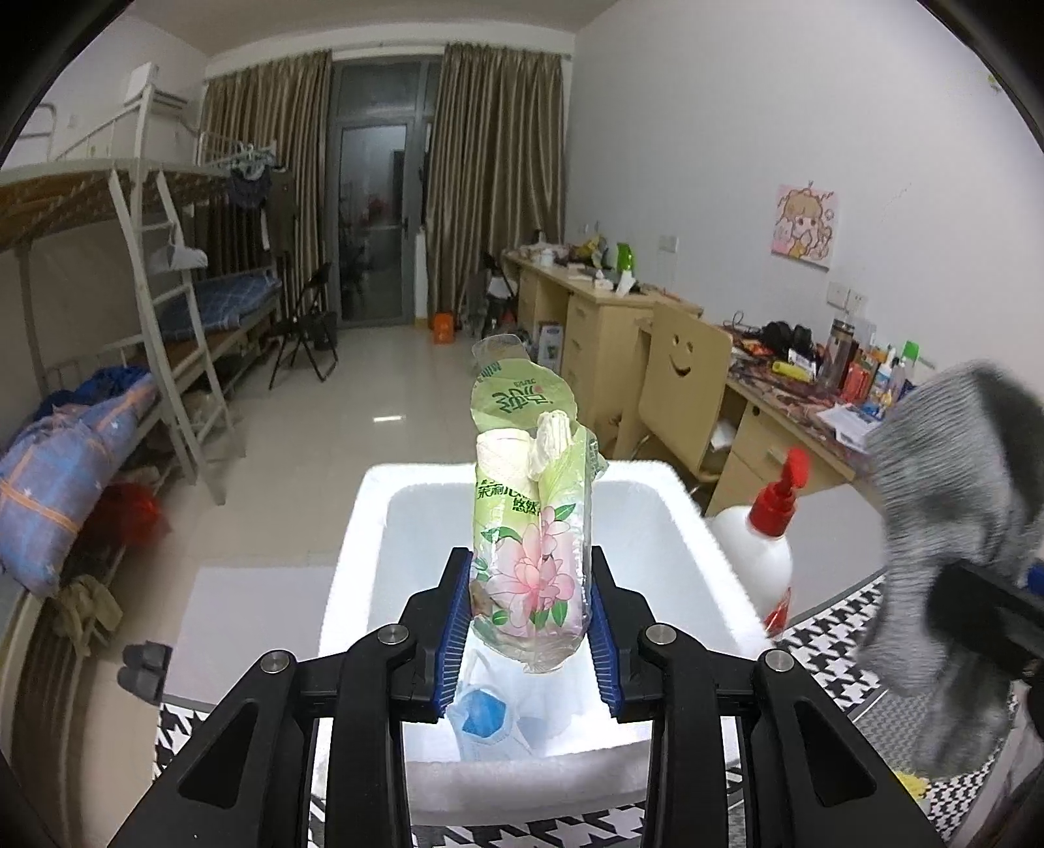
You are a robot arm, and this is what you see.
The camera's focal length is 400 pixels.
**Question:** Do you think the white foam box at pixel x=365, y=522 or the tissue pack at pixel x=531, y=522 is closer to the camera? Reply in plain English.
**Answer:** Between the tissue pack at pixel x=531, y=522 and the white foam box at pixel x=365, y=522, the nearer to the camera turns out to be the tissue pack.

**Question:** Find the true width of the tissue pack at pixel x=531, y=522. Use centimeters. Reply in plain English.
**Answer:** The span of the tissue pack at pixel x=531, y=522 from edge to edge is 3 cm.

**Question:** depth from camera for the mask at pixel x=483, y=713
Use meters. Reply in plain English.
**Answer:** The camera sees the mask at pixel x=483, y=713 at a depth of 0.15 m.

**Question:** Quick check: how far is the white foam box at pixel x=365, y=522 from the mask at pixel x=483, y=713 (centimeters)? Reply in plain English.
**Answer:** The actual distance between the white foam box at pixel x=365, y=522 and the mask at pixel x=483, y=713 is close to 10 cm.

